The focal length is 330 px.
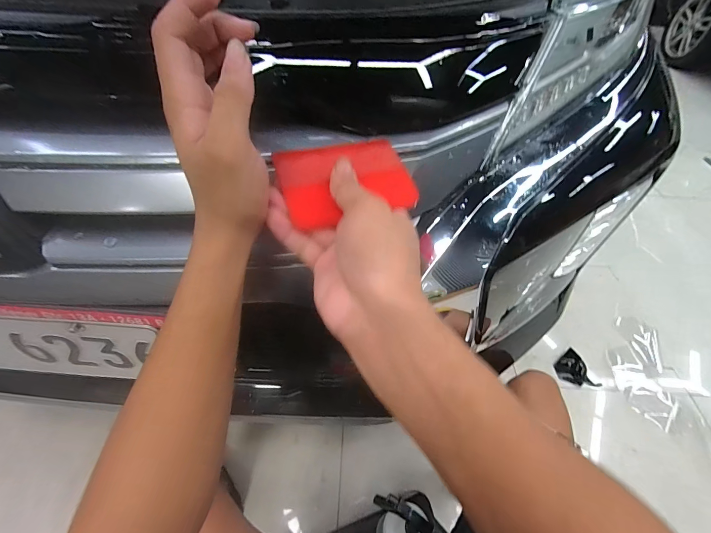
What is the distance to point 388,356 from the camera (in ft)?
0.616

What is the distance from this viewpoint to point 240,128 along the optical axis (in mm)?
199

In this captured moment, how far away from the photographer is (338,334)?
204 mm

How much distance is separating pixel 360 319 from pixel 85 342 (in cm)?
35.6

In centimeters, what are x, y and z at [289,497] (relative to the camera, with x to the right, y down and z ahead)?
(-18.0, 63.4, 91.1)

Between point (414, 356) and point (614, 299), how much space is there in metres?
1.664

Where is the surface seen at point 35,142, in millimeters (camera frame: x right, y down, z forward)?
(-324, -125, 337)

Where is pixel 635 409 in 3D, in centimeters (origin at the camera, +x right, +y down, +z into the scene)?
(96.3, 49.1, 114.1)

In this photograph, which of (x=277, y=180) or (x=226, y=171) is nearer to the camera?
(x=226, y=171)

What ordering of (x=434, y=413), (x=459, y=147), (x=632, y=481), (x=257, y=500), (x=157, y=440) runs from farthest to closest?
1. (x=632, y=481)
2. (x=257, y=500)
3. (x=459, y=147)
4. (x=157, y=440)
5. (x=434, y=413)

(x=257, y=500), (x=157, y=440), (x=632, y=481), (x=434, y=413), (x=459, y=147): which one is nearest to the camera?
(x=434, y=413)

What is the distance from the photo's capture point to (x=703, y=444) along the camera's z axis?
1.045 metres

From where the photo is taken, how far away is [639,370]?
3.956 ft

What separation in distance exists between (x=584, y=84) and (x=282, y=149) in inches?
14.86

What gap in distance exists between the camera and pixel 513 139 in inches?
13.68

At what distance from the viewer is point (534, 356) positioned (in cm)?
126.5

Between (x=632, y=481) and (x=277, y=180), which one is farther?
(x=632, y=481)

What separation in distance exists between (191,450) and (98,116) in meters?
0.412

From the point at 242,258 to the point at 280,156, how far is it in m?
0.090

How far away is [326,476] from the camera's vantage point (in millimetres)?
944

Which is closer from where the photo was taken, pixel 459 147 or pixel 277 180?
pixel 277 180

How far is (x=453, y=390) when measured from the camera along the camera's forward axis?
17.9cm

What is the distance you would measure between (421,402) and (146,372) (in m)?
0.191
